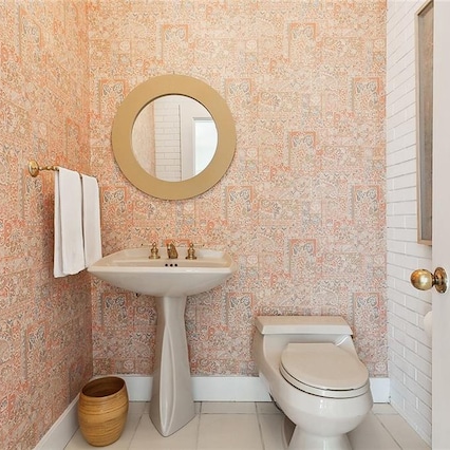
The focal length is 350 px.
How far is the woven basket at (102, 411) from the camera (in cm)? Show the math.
Opposite edges: (101, 376), (101, 447)
Actual span ~ 31.5 cm
Span in pixels = 447 - 376 = 71 px
Distance = focal length * actual span / span in pixels = 350 * 31.5 / 71 = 155.3 cm
